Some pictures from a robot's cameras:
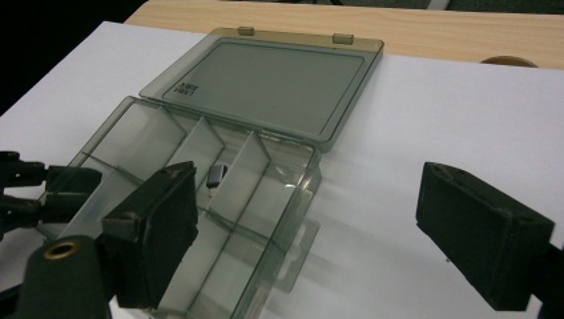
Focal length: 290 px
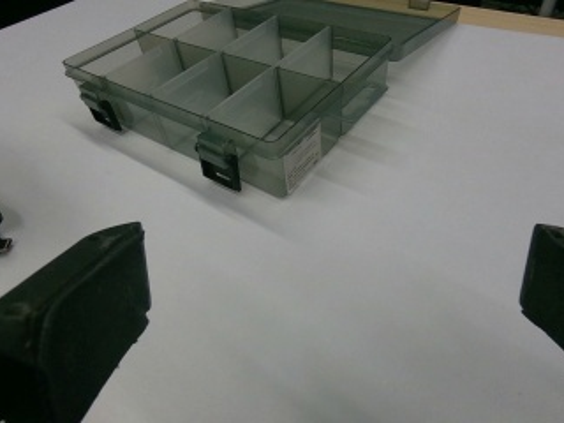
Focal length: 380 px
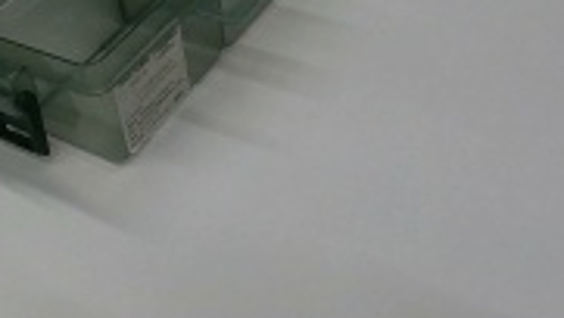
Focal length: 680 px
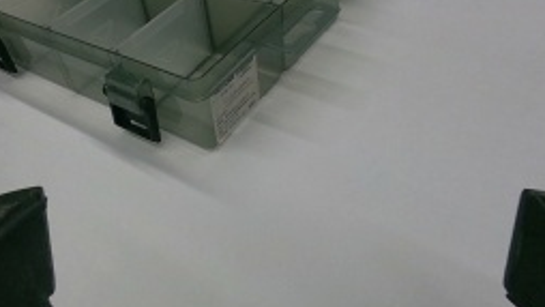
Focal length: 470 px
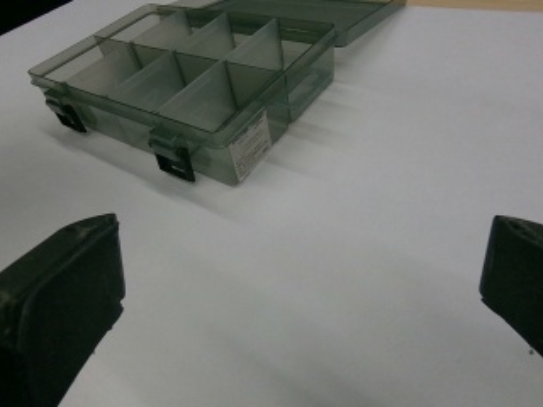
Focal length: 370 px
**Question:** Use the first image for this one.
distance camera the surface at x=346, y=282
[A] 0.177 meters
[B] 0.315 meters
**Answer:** [A] 0.177 meters

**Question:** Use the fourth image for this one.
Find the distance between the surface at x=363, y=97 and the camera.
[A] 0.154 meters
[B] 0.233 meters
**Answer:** [B] 0.233 meters

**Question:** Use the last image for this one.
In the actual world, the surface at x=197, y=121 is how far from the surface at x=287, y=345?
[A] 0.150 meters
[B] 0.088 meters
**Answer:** [A] 0.150 meters

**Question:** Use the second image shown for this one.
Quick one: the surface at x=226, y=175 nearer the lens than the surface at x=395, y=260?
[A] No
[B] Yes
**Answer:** [A] No

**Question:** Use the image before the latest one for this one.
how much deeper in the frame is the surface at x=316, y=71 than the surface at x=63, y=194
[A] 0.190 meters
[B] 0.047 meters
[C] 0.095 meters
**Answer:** [B] 0.047 meters

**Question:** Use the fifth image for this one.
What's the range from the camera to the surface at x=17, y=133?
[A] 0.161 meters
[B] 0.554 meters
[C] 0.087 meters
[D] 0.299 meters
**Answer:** [D] 0.299 meters

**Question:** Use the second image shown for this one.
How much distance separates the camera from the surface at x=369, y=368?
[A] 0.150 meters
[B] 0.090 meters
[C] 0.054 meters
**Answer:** [A] 0.150 meters

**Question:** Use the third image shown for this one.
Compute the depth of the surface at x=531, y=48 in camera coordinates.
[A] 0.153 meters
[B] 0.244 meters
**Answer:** [B] 0.244 meters

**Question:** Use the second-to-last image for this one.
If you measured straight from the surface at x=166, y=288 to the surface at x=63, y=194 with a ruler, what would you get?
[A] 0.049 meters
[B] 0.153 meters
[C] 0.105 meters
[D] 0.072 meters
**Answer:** [D] 0.072 meters

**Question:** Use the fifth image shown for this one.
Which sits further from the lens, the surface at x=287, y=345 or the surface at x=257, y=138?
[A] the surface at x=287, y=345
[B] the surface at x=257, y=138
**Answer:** [B] the surface at x=257, y=138

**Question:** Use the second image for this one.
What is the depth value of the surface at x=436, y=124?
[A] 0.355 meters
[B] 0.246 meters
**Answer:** [B] 0.246 meters

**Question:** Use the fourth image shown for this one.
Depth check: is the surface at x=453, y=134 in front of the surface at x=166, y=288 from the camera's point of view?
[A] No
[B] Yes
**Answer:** [A] No

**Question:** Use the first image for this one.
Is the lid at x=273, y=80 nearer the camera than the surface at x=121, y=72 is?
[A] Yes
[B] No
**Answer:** [A] Yes

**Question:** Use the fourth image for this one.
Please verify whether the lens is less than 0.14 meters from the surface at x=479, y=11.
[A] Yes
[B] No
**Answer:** [B] No

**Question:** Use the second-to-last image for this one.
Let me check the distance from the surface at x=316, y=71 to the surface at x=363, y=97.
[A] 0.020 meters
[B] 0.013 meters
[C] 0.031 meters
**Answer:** [C] 0.031 meters

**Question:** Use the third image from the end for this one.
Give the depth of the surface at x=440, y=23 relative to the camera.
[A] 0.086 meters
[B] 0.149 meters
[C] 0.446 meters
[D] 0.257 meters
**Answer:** [D] 0.257 meters

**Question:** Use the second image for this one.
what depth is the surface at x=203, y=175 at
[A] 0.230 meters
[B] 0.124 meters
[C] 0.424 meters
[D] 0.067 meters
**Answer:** [A] 0.230 meters

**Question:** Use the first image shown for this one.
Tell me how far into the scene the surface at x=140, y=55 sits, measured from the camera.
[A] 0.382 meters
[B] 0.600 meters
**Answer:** [A] 0.382 meters

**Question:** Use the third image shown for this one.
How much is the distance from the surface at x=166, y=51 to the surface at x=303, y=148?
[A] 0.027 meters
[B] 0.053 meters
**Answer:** [B] 0.053 meters

